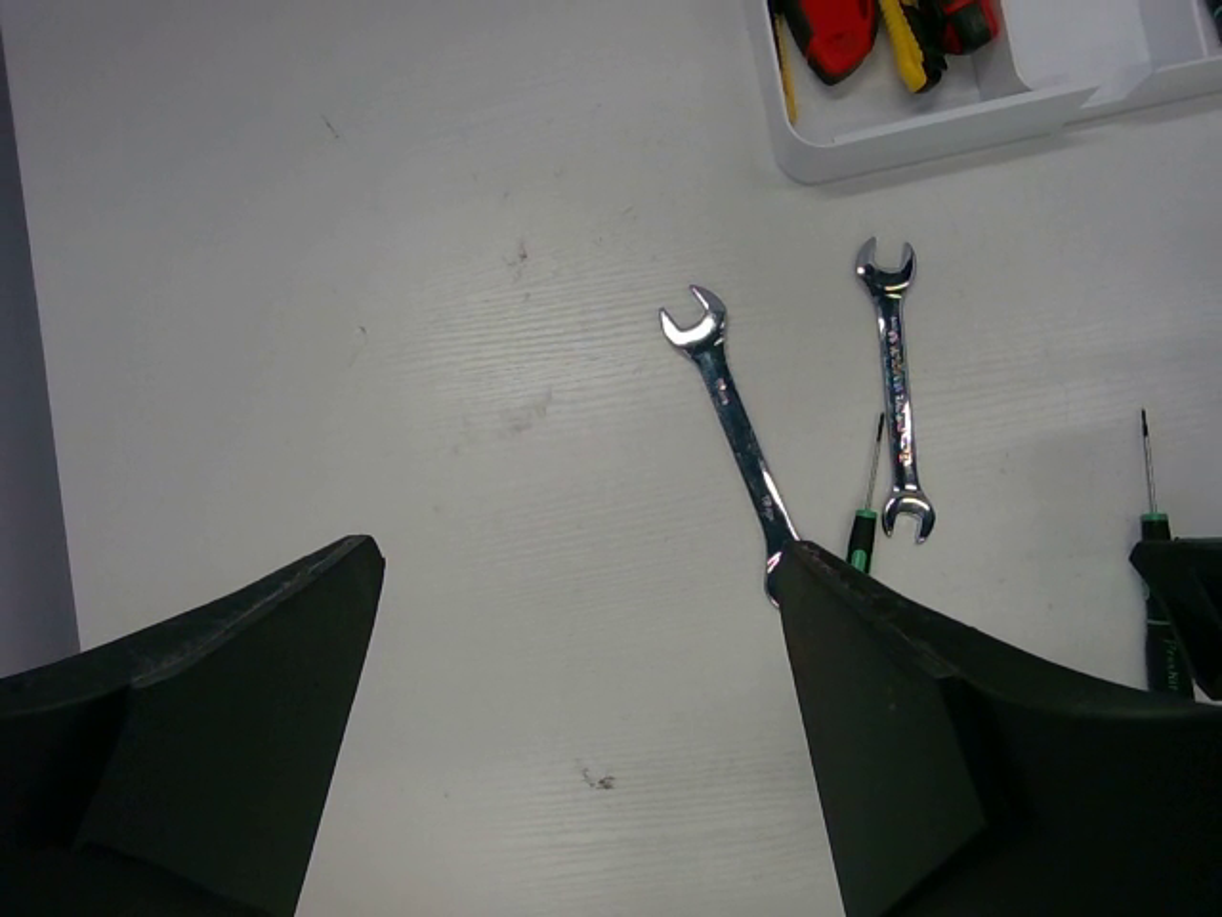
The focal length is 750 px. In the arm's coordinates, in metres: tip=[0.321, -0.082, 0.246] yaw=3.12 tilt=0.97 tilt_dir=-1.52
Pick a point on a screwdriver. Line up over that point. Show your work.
Screwdriver: pixel (1165, 658)
Spot straight below the gripper: (639, 541)
Offset right in the image ≈ 0.245 m
Offset up in the image ≈ -0.053 m
Image right, in the arm's axes = (cos(yaw), sin(yaw)) = (cos(3.12), sin(3.12)) = (-1.000, 0.022)
Image up, in the arm's axes = (-sin(yaw), cos(yaw)) = (-0.022, -1.000)
Move = offset right × image right + offset up × image up = 0.245 × (-1.000, 0.022) + (-0.053) × (-0.022, -1.000) = (-0.244, 0.058) m
Target = tip + move = (0.321, -0.082) + (-0.244, 0.058) = (0.077, -0.024) m
Distance to move = √((-0.244)² + 0.058²) = 0.251 m
Lined up before moving (within 0.02 m)? 0.251 ≥ 0.02, so no
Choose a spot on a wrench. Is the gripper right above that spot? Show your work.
Wrench: pixel (884, 285)
Spot straight below the gripper: (639, 541)
Offset right in the image ≈ 0.121 m
Offset up in the image ≈ 0.127 m
Image right, in the arm's axes = (cos(yaw), sin(yaw)) = (cos(3.12), sin(3.12)) = (-1.000, 0.022)
Image up, in the arm's axes = (-sin(yaw), cos(yaw)) = (-0.022, -1.000)
Move = offset right × image right + offset up × image up = 0.121 × (-1.000, 0.022) + 0.127 × (-0.022, -1.000) = (-0.124, -0.124) m
Target = tip + move = (0.321, -0.082) + (-0.124, -0.124) = (0.197, -0.206) m
Distance to move = √((-0.124)² + (-0.124)²) = 0.175 m
Lined up (within 0.02 m)? 0.175 ≥ 0.02, so no
